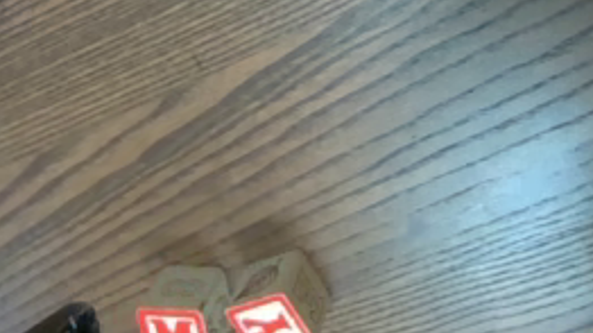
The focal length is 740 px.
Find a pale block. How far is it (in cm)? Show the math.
Pixel: (279, 302)
Edge pixels: (232, 323), (326, 292)
Span in pixels = sqrt((326 - 232)^2 + (323 - 292)^2) = 99 px
Physical span ≈ 4.3 cm
Depth = focal length * physical span / span in pixels = 740 * 4.3 / 99 = 32.1 cm
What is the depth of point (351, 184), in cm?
30.4
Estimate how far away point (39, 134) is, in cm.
32.4
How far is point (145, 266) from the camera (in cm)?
34.3
